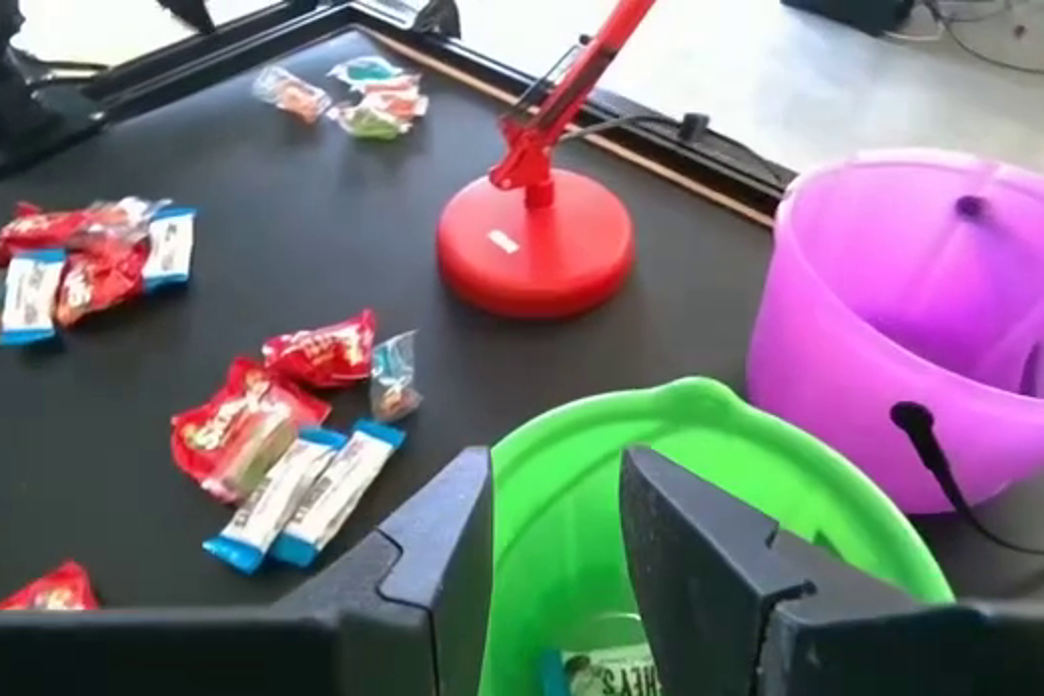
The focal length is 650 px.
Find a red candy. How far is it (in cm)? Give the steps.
Pixel: (319, 358)
Endpoints: (276, 371), (374, 342)
Apparent span = sqrt((374 - 276)^2 + (371 - 342)^2) = 102 px
Real span: about 6.5 cm
Depth = focal length * real span / apparent span = 650 * 6.5 / 102 = 41.4 cm
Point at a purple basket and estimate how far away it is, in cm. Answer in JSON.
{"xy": [946, 293], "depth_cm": 39.3}
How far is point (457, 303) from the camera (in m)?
0.473
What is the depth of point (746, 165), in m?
0.544
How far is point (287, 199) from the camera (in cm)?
55.1
